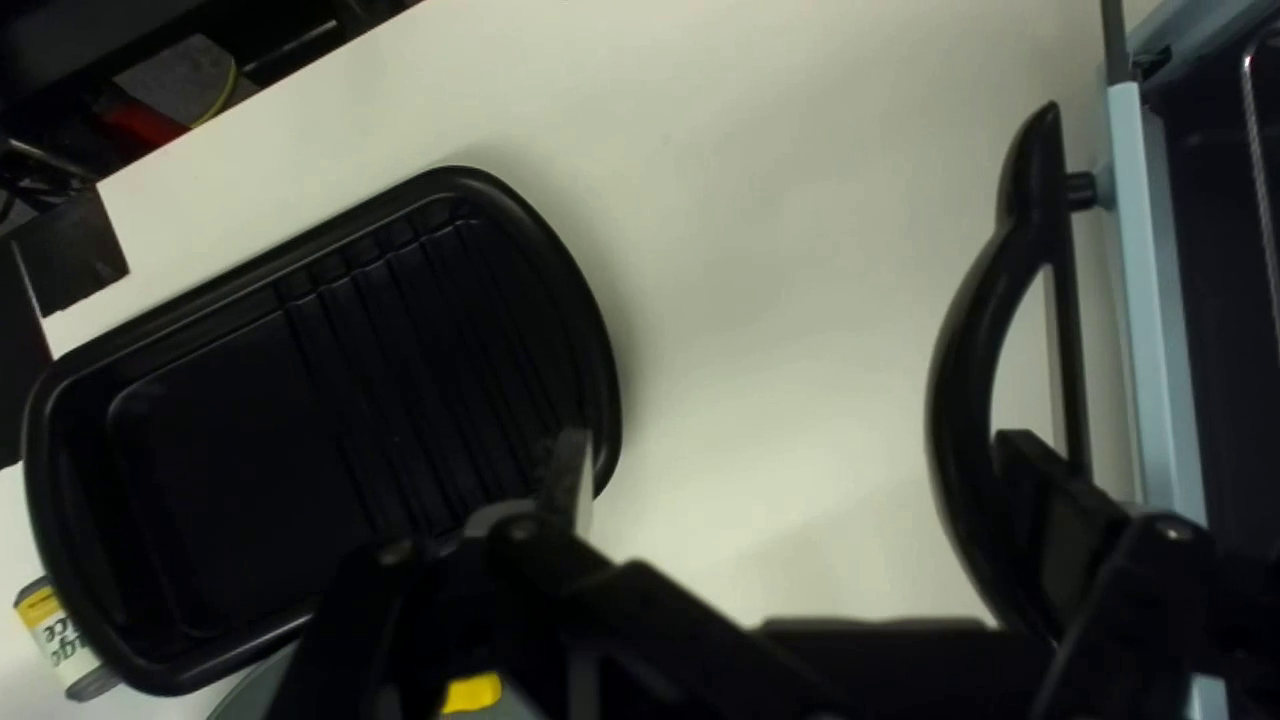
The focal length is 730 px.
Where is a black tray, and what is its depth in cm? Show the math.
Position in the image: (330, 420)
Edges: (43, 564), (591, 293)
Apparent size = √((591 − 43)² + (564 − 293)²) = 611 px
Physical size ≈ 25.9 cm
Distance from the camera = focal length × physical size / apparent size = 730 × 25.9 / 611 = 30.9 cm
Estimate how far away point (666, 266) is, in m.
0.322
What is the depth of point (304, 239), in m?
0.311
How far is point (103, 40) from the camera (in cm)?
33.7
